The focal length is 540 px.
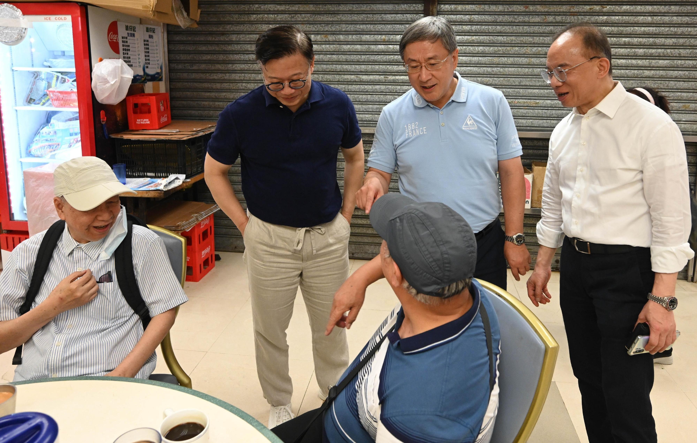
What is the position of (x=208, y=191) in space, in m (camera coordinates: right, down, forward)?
(-1.31, -0.28, 5.00)

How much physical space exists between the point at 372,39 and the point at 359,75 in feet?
1.04

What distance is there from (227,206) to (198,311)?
5.51 feet

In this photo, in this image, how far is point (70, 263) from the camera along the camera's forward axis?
1.88 m

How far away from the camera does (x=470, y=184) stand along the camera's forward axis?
2.20m

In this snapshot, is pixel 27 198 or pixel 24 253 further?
pixel 27 198

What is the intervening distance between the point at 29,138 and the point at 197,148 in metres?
1.32

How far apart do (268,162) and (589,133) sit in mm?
1265

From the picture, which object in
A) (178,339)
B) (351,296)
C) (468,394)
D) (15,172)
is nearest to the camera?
(468,394)

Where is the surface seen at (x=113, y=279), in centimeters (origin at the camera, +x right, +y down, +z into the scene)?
(-83, 20, 188)

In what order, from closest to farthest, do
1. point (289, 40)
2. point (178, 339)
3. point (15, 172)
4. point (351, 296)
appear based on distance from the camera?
point (351, 296) → point (289, 40) → point (178, 339) → point (15, 172)

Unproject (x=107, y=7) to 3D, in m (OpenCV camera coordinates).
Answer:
(-1.67, -1.48, 3.71)

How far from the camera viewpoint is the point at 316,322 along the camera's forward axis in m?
2.61

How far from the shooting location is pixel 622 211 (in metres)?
1.87

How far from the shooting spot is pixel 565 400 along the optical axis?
9.46 feet

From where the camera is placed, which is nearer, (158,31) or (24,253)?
(24,253)

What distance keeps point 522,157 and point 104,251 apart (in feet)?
12.4

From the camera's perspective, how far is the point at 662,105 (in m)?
2.68

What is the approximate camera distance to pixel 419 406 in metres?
1.17

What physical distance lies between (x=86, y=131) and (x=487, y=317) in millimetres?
3579

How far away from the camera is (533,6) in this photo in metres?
4.41

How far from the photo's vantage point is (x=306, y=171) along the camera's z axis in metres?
2.30

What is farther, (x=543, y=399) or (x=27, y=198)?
(x=27, y=198)
